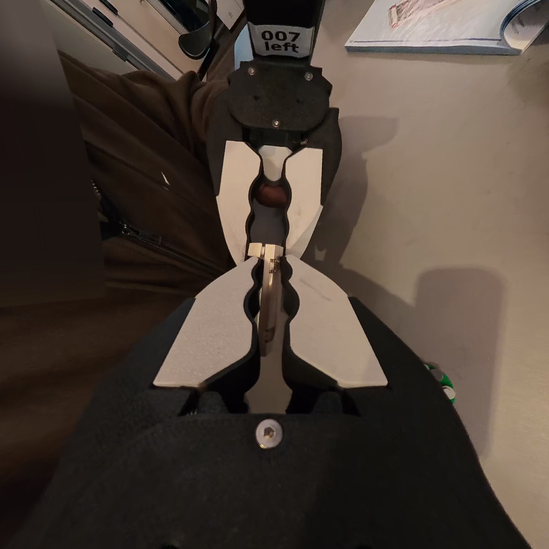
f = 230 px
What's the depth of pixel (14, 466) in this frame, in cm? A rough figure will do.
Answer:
15 cm
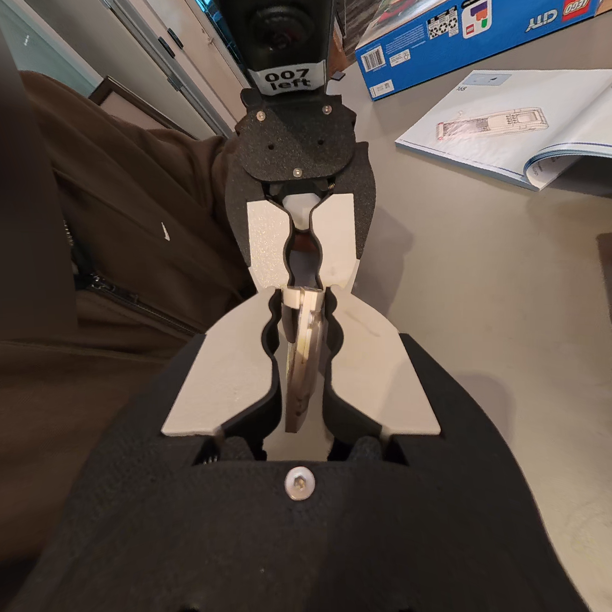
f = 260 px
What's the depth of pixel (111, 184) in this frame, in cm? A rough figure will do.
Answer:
26 cm
